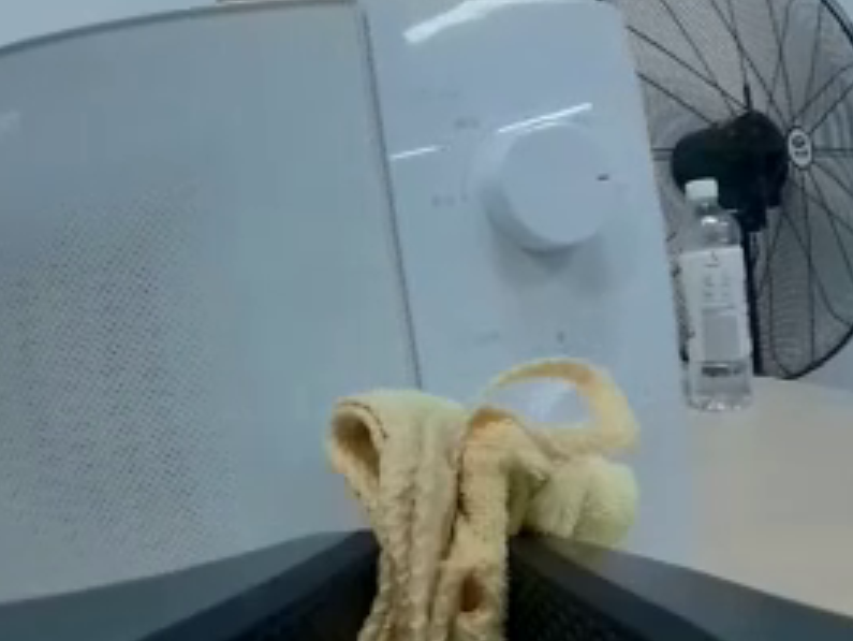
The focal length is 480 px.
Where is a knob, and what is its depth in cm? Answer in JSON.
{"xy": [555, 181], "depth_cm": 13.7}
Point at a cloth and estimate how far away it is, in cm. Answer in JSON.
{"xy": [455, 507], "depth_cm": 9.1}
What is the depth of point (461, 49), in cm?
14.2
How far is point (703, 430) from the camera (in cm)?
39.9
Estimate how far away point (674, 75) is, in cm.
74.3
